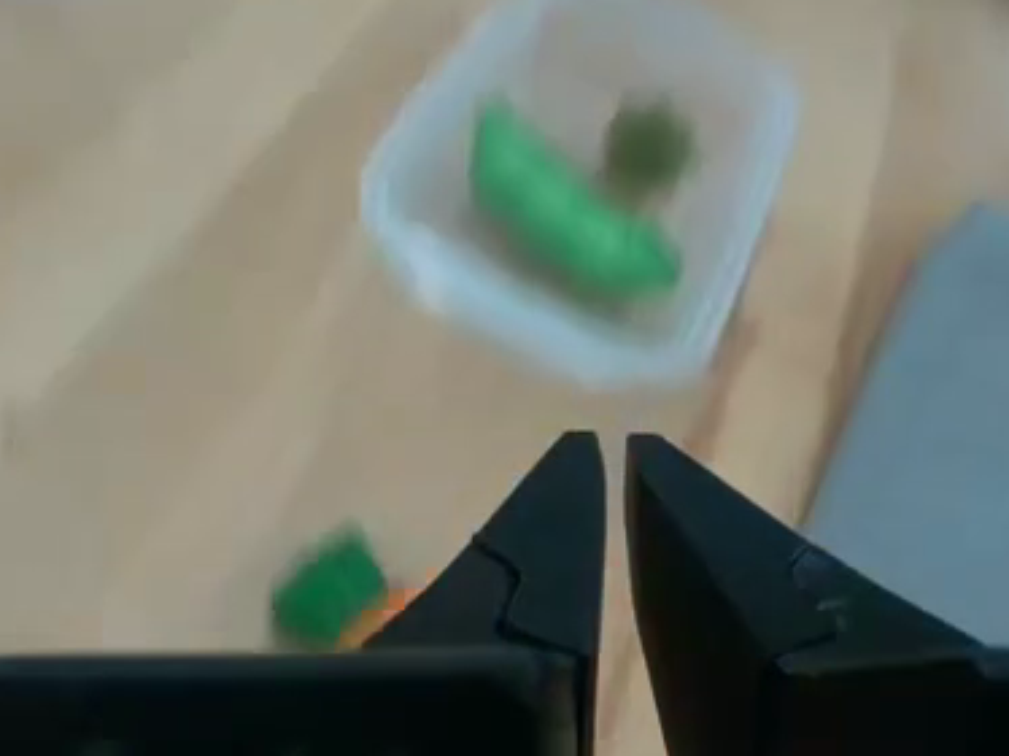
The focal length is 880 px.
1. camera to the green pod at <597, 247> distance pls
a. 54.2 cm b. 32.2 cm
b. 32.2 cm
2. Judging by the image, how wide do you think the green pod at <597, 247> is?
a. 3.4 cm b. 1.6 cm
a. 3.4 cm
3. How long is the green pod at <597, 247>, as best you can tell?
a. 8.6 cm b. 4.9 cm
a. 8.6 cm
